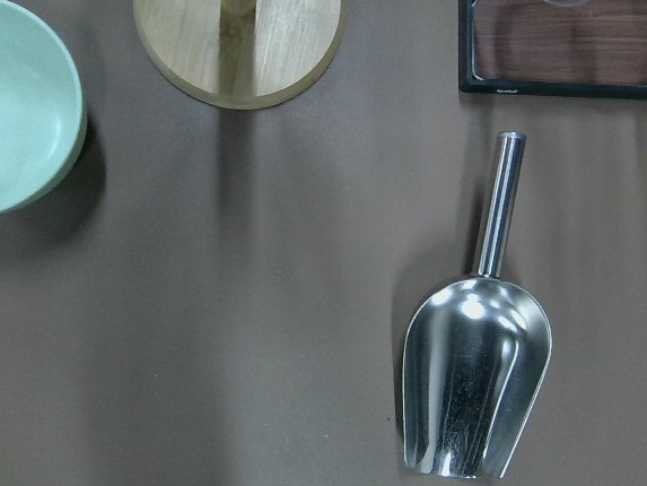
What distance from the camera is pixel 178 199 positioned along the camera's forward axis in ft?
1.207

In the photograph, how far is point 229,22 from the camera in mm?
367

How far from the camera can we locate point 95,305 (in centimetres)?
35.8

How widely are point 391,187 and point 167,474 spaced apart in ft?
0.831

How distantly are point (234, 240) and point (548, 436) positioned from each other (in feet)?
0.879

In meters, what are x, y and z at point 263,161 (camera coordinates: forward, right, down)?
(0.374, -0.043, -0.059)

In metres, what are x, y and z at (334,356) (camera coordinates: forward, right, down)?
(0.369, 0.008, 0.080)

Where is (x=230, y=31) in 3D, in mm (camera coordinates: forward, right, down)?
(367, -65, -148)

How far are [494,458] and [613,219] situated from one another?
197 mm

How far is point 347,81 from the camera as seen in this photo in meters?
0.383

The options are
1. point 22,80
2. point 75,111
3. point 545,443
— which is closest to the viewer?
point 75,111

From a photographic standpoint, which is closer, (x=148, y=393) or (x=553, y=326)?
(x=148, y=393)

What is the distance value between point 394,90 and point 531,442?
0.275m

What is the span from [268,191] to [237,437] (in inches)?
6.82

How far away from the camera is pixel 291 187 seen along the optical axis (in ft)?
1.230

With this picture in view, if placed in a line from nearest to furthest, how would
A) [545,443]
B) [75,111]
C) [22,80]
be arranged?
[75,111]
[22,80]
[545,443]

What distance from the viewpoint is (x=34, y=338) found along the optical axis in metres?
0.353

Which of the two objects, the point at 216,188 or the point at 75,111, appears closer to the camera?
the point at 75,111

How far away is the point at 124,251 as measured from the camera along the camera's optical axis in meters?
0.362

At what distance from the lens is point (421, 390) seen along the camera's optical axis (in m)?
0.350

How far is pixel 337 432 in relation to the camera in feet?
1.199

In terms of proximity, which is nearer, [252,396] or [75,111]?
[75,111]

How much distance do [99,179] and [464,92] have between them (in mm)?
270
